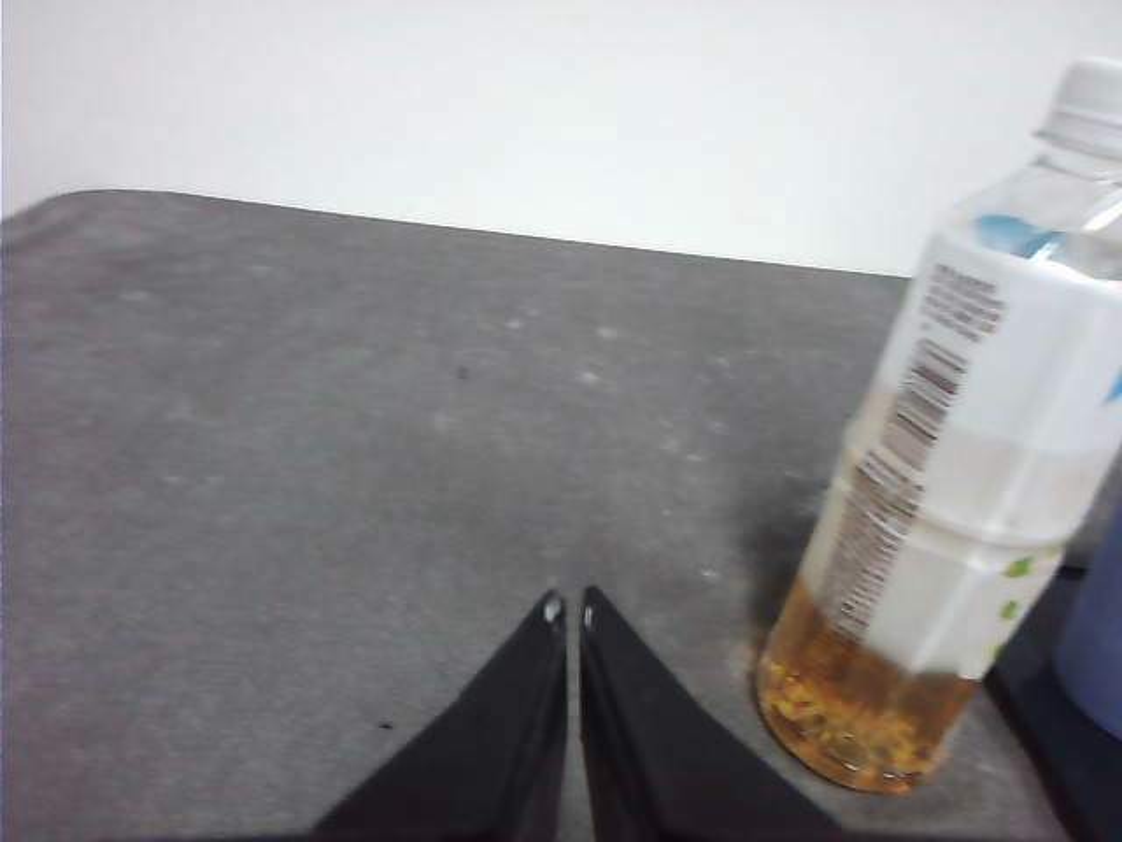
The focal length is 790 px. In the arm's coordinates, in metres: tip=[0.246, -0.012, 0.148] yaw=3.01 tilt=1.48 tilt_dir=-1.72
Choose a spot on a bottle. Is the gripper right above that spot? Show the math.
Bottle: at (979, 442)
Going straight down, the gripper lands: below the picture
Error right in the picture ~ 0.102 m
Error up in the picture ~ 0.079 m
Picture right, in the arm's axes = (cos(yaw), sin(yaw)) = (cos(3.01), sin(3.01)) = (-0.991, 0.131)
Picture up, in the arm's axes = (-sin(yaw), cos(yaw)) = (-0.131, -0.991)
Move = error right * picture right + error up * picture up = 0.102 * (-0.991, 0.131) + 0.079 * (-0.131, -0.991) = (-0.111, -0.065) m
Goal = tip + move = (0.246, -0.012) + (-0.111, -0.065) = (0.135, -0.077) m
Distance to move = sqrt((-0.111)**2 + (-0.065)**2) = 0.129 m
Lined up (within 0.02 m)? 0.129 >= 0.02, so no
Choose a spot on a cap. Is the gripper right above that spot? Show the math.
Cap: at (1084, 118)
Going straight down, the gripper lands: below the picture
Error right in the picture ~ 0.103 m
Error up in the picture ~ 0.087 m
Picture right, in the arm's axes = (cos(yaw), sin(yaw)) = (cos(3.01), sin(3.01)) = (-0.991, 0.131)
Picture up, in the arm's axes = (-sin(yaw), cos(yaw)) = (-0.131, -0.991)
Move = error right * picture right + error up * picture up = 0.103 * (-0.991, 0.131) + 0.087 * (-0.131, -0.991) = (-0.113, -0.073) m
Goal = tip + move = (0.246, -0.012) + (-0.113, -0.073) = (0.133, -0.085) m
Distance to move = sqrt((-0.113)**2 + (-0.073)**2) = 0.135 m
Lined up (within 0.02 m)? 0.135 >= 0.02, so no
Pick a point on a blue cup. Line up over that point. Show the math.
Blue cup: at (1089, 656)
Going straight down, the gripper lands: below the picture
Error right in the picture ~ 0.201 m
Error up in the picture ~ 0.127 m
Picture right, in the arm's axes = (cos(yaw), sin(yaw)) = (cos(3.01), sin(3.01)) = (-0.991, 0.131)
Picture up, in the arm's axes = (-sin(yaw), cos(yaw)) = (-0.131, -0.991)
Move = error right * picture right + error up * picture up = 0.201 * (-0.991, 0.131) + 0.127 * (-0.131, -0.991) = (-0.216, -0.100) m
Goal = tip + move = (0.246, -0.012) + (-0.216, -0.100) = (0.030, -0.112) m
Distance to move = sqrt((-0.216)**2 + (-0.100)**2) = 0.238 m
Lined up before the move (within 0.02 m)? 0.238 >= 0.02, so no
